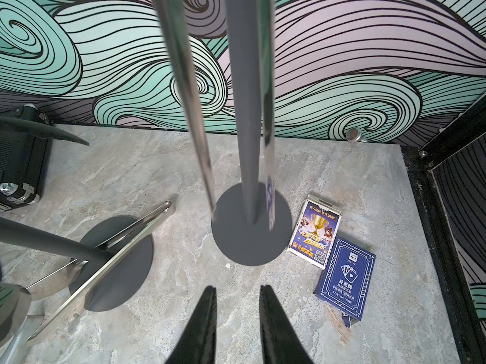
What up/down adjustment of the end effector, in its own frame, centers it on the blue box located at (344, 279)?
Down 16.9 cm
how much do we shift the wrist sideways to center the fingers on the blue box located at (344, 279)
Right 16.1 cm
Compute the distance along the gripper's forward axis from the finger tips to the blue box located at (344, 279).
14.7 cm
